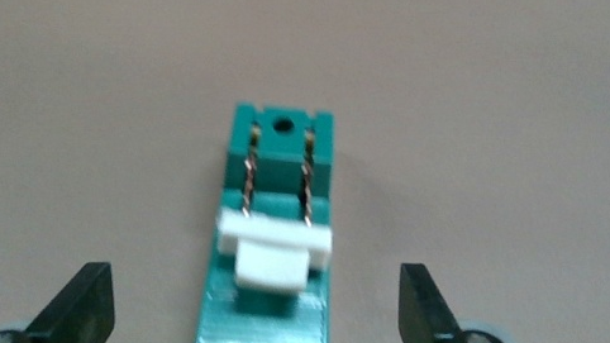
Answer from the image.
What's the white slider's width, in cm? Format: JSON
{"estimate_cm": 2.4}
